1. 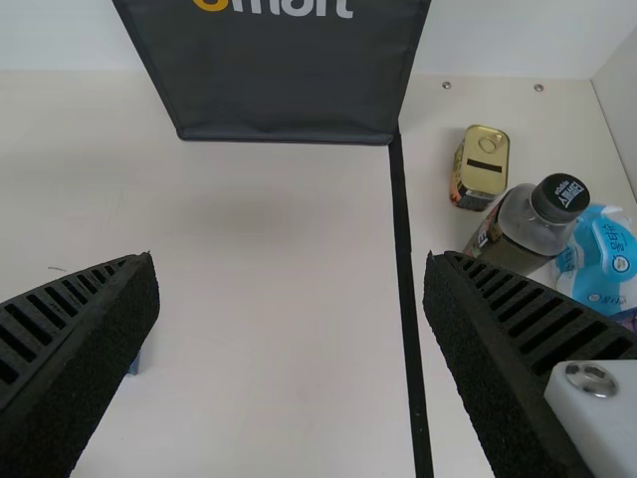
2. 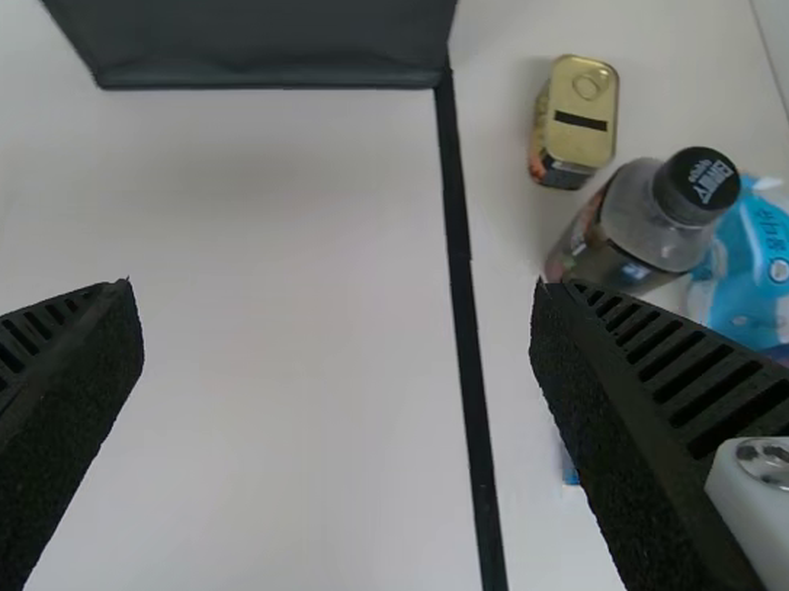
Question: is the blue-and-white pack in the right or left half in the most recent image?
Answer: right

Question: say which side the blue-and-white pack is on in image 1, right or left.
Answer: right

